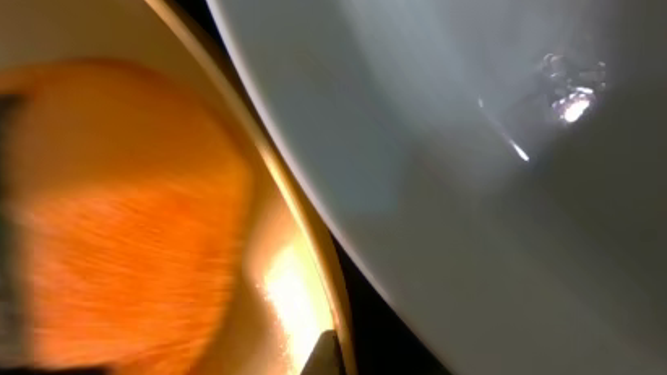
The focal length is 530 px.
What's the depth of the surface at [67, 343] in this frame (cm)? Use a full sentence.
The surface at [67, 343] is at a depth of 10.1 cm.
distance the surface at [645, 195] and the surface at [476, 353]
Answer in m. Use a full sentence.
The real-world distance between the surface at [645, 195] and the surface at [476, 353] is approximately 0.031 m.
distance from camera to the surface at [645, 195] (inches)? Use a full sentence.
Relative to the camera, the surface at [645, 195] sits at a depth of 2.7 in.
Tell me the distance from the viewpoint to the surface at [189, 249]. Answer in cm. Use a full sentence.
The surface at [189, 249] appears at a camera distance of 10.4 cm.
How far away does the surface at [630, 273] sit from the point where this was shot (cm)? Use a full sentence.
In this image, the depth of the surface at [630, 273] is roughly 7.4 cm.
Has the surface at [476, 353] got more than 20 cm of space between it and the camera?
No.
